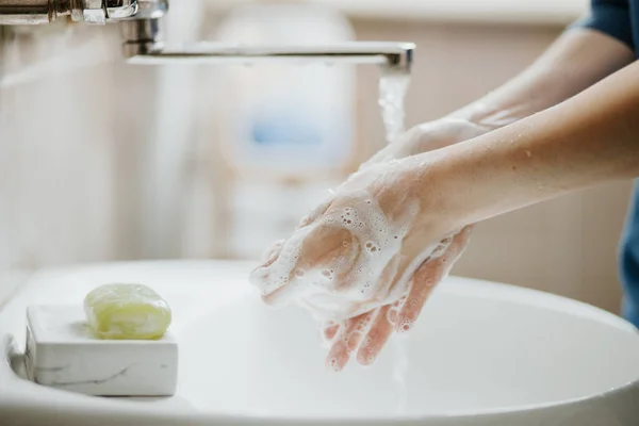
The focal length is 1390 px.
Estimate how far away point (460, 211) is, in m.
0.840
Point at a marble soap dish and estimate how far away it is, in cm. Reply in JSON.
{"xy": [96, 357], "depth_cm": 78.4}
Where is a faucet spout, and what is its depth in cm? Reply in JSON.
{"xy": [227, 53], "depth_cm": 94.7}
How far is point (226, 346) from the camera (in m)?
0.976
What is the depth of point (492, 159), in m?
0.806
